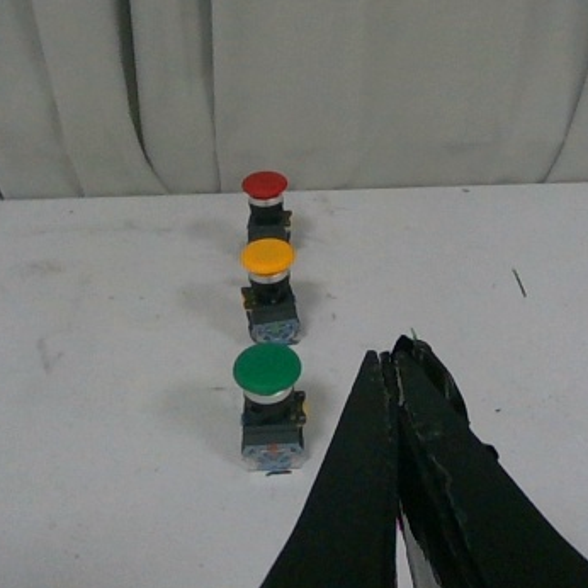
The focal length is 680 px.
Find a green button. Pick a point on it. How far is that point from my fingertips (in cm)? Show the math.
Where the fingertips would meet: at (359, 364), depth ~ 10.0 cm
Green button: at (267, 369), depth ~ 37.3 cm
Forward = object depth - fingertip depth = 37.3 - 10.0 = 27.3 cm
Right of the fingertips ~ -2.9 cm
Down from the fingertips ~ 6.4 cm
Straight-line distance = sqrt(forward**2 + right**2 + down**2) = sqrt(27.3**2 + (-2.9)**2 + 6.4**2) = 28.2 cm
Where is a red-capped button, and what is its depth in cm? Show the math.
Position in the image: (264, 186)
Edges: (242, 185), (286, 185)
Size in the image = 286 - 242 = 44 px
Real size ~ 3.6 cm
Distance = focal length * real size / size in the image = 680 * 3.6 / 44 = 55.6 cm
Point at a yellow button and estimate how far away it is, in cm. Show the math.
Position in the image: (267, 255)
Edges: (242, 257), (293, 257)
Size in the image = 293 - 242 = 51 px
Real size ~ 3.5 cm
Distance = focal length * real size / size in the image = 680 * 3.5 / 51 = 46.7 cm
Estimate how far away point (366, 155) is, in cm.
66.2
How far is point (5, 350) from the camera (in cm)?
50.4
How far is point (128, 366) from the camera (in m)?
0.49
